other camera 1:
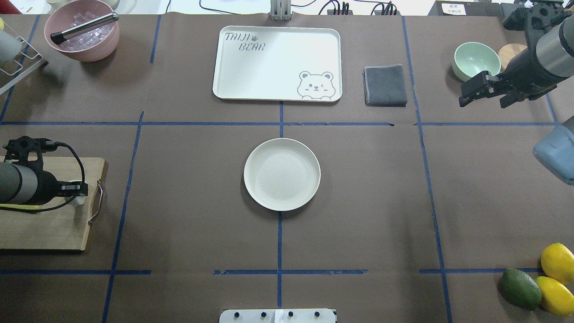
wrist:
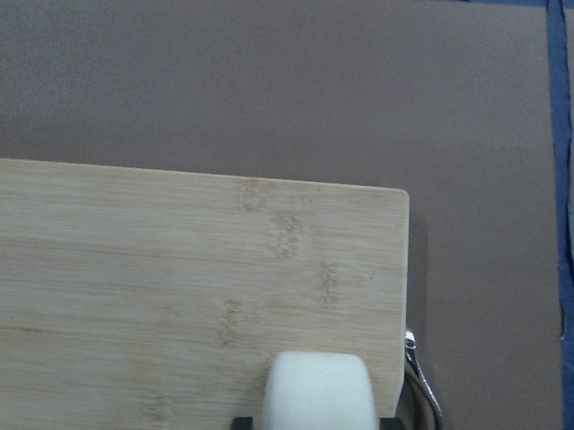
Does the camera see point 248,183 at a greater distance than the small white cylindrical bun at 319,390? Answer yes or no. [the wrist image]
yes
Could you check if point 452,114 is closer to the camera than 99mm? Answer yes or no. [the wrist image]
no
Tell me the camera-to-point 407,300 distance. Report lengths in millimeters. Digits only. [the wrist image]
185
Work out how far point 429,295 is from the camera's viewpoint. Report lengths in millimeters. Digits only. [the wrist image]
185
